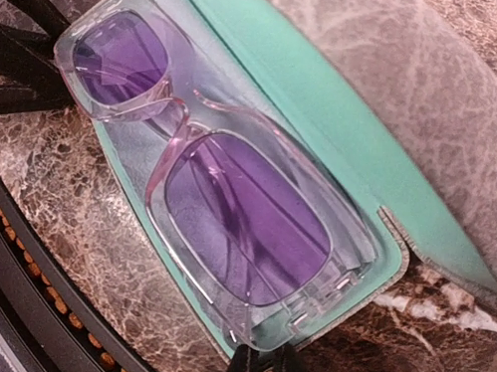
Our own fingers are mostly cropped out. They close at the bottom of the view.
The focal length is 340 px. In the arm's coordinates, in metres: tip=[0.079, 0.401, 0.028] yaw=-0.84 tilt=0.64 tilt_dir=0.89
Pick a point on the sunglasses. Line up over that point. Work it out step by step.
Sunglasses: at (244, 215)
Where the gripper would land: (265, 357)
Gap right in the picture ≈ -0.004 m
Gap up in the picture ≈ 0.042 m
Picture right, in the arm's axes = (cos(yaw), sin(yaw)) = (cos(-0.84), sin(-0.84)) = (0.667, -0.745)
Picture up, in the arm's axes = (-sin(yaw), cos(yaw)) = (0.745, 0.667)
Move = gap right · picture right + gap up · picture up = -0.004 · (0.667, -0.745) + 0.042 · (0.745, 0.667) = (0.029, 0.031) m
New position = tip + move = (0.079, 0.401) + (0.029, 0.031) = (0.108, 0.432) m
Distance to move = √(0.029² + 0.031²) = 0.042 m
Already lined up (within 0.02 m)? 0.042 ≥ 0.02, so no
